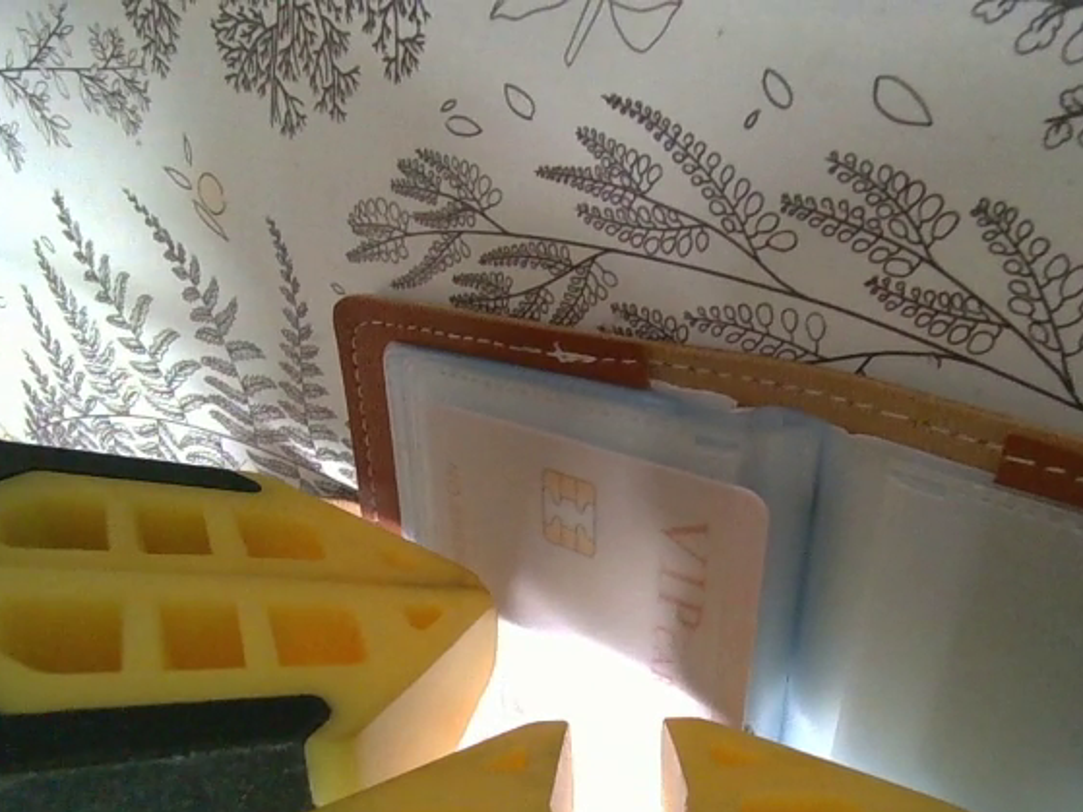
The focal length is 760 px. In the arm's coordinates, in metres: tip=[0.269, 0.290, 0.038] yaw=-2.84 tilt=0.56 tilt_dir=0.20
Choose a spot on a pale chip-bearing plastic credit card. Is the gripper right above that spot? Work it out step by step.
Pale chip-bearing plastic credit card: pixel (622, 564)
Spot straight below the gripper: (666, 693)
Gap right in the image ≈ -0.007 m
Gap up in the image ≈ 0.018 m
Image right, in the arm's axes = (cos(yaw), sin(yaw)) = (cos(-2.84), sin(-2.84)) = (-0.955, -0.297)
Image up, in the arm's axes = (-sin(yaw), cos(yaw)) = (0.297, -0.955)
Move = gap right × image right + gap up × image up = -0.007 × (-0.955, -0.297) + 0.018 × (0.297, -0.955) = (0.012, -0.015) m
New position = tip + move = (0.269, 0.290) + (0.012, -0.015) = (0.281, 0.275) m
Length of the move = √(0.012² + (-0.015)²) = 0.019 m
Lined up (within 0.02 m)? 0.019 < 0.02, so yes
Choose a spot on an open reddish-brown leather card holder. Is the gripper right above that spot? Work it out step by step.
Open reddish-brown leather card holder: pixel (467, 342)
Spot straight below the gripper: (666, 693)
Gap right in the image ≈ -0.039 m
Gap up in the image ≈ 0.043 m
Image right, in the arm's axes = (cos(yaw), sin(yaw)) = (cos(-2.84), sin(-2.84)) = (-0.955, -0.297)
Image up, in the arm's axes = (-sin(yaw), cos(yaw)) = (0.297, -0.955)
Move = gap right × image right + gap up × image up = -0.039 × (-0.955, -0.297) + 0.043 × (0.297, -0.955) = (0.050, -0.029) m
New position = tip + move = (0.269, 0.290) + (0.050, -0.029) = (0.319, 0.261) m
Length of the move = √(0.050² + (-0.029)²) = 0.058 m
Lined up (within 0.02 m)? 0.058 ≥ 0.02, so no
